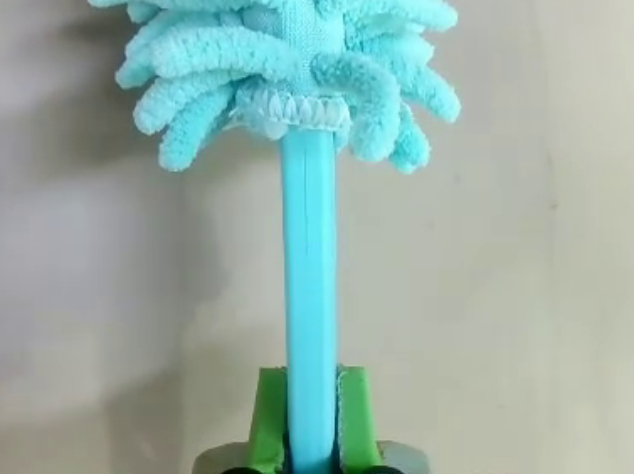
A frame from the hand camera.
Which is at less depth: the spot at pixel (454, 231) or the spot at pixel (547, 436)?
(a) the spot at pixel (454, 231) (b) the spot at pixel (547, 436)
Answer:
a
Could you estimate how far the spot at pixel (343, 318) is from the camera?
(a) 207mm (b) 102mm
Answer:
a
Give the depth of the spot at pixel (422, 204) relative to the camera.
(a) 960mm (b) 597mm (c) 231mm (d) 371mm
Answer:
c
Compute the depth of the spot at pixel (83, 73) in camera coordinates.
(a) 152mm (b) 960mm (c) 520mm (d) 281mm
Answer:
a
